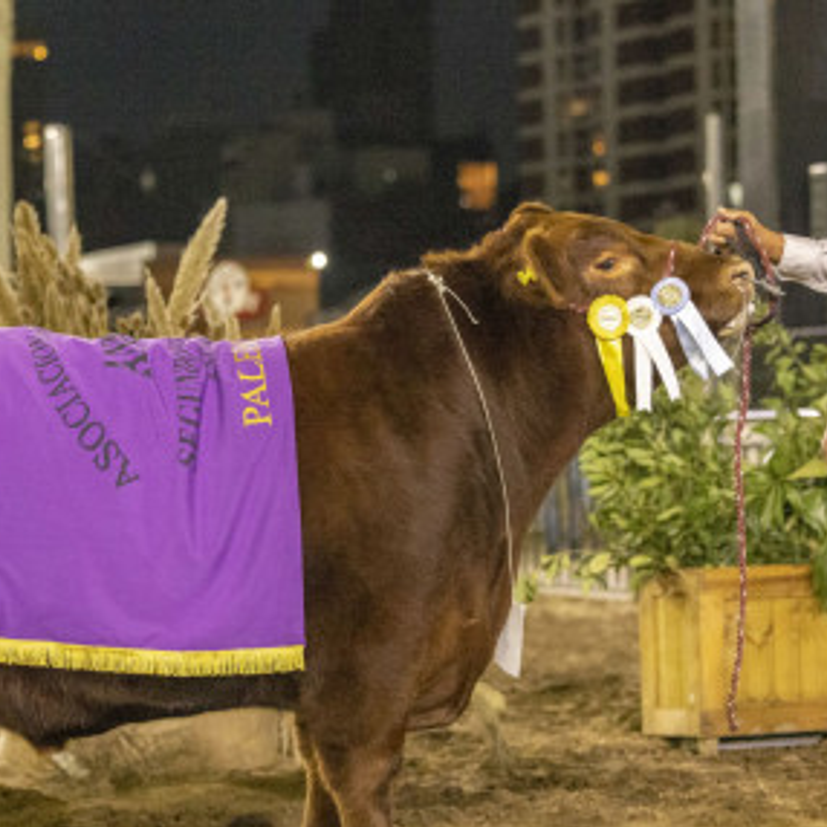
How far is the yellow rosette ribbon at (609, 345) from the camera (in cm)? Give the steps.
Edge pixels: (604, 295), (624, 417)
True size ≈ 28.0 cm
Size in the image = √((624 − 604)² + (417 − 295)²) = 124 px
Focal length ≈ 2050 px
Distance from the camera = focal length × true size / size in the image = 2050 × 28.0 / 124 = 462.9 cm
